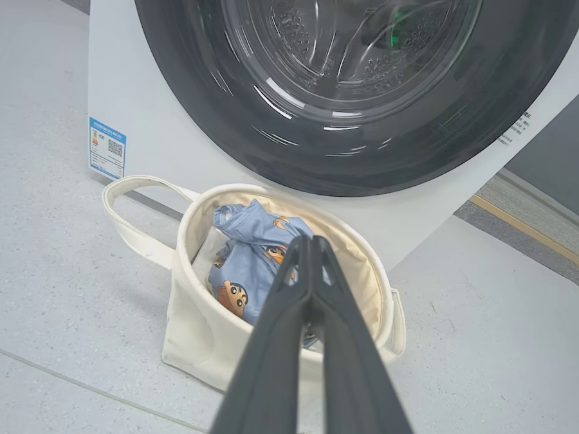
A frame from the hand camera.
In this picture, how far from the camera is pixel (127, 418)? It's 44.1 centimetres away.
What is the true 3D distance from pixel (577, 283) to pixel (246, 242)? Straight line: 176.1 centimetres.
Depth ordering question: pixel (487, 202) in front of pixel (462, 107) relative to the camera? no
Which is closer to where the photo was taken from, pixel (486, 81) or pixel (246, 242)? Looks like pixel (486, 81).
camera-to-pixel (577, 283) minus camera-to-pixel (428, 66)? Approximately 96.5 centimetres.
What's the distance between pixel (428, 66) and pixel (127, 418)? About 63.7 centimetres.
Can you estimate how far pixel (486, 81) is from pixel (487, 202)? roughly 107.2 centimetres
